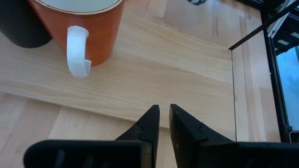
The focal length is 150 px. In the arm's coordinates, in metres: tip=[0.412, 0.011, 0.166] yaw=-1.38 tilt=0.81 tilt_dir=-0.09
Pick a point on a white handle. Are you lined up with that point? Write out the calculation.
White handle: pixel (77, 51)
Spot straight below the gripper: (134, 132)
Gap right in the picture ≈ -0.072 m
Gap up in the picture ≈ 0.055 m
Picture right, in the arm's axes = (cos(yaw), sin(yaw)) = (cos(-1.38), sin(-1.38)) = (0.190, -0.982)
Picture up, in the arm's axes = (-sin(yaw), cos(yaw)) = (0.982, 0.190)
Move = gap right · picture right + gap up · picture up = -0.072 · (0.190, -0.982) + 0.055 · (0.982, 0.190) = (0.040, 0.081) m
Goal = tip + move = (0.412, 0.011) + (0.040, 0.081) = (0.452, 0.092) m
Distance to move = √(0.040² + 0.081²) = 0.090 m
Lined up (within 0.02 m)? 0.090 ≥ 0.02, so no
